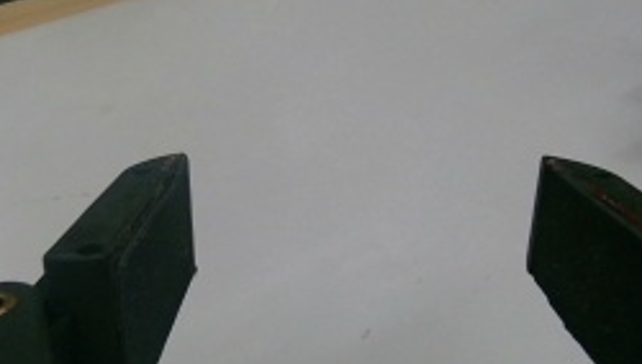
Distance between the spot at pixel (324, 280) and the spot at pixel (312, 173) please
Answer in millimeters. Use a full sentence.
The direct distance between the spot at pixel (324, 280) and the spot at pixel (312, 173) works out to 67 millimeters.
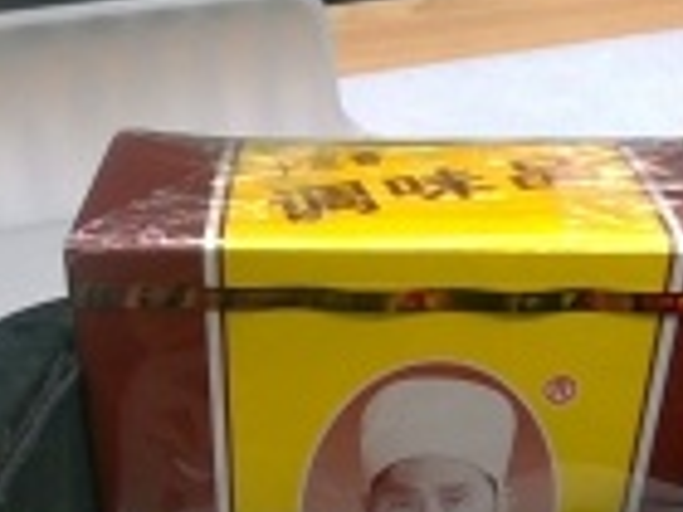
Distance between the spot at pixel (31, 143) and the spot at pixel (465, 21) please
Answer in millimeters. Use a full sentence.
The direct distance between the spot at pixel (31, 143) and the spot at pixel (465, 21) works out to 241 millimeters.
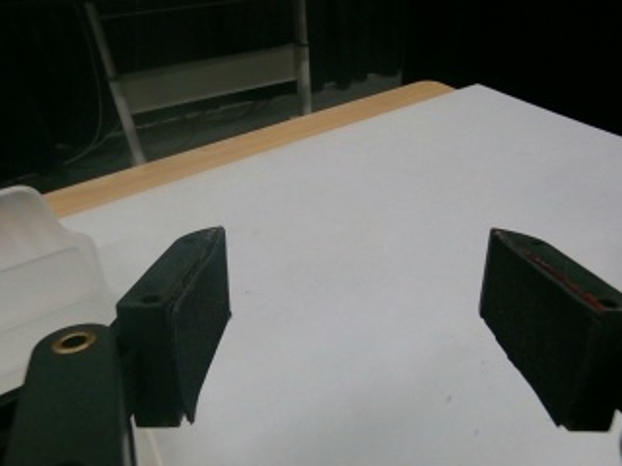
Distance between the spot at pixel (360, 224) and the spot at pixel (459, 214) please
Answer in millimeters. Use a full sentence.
The direct distance between the spot at pixel (360, 224) and the spot at pixel (459, 214) works out to 89 millimeters.
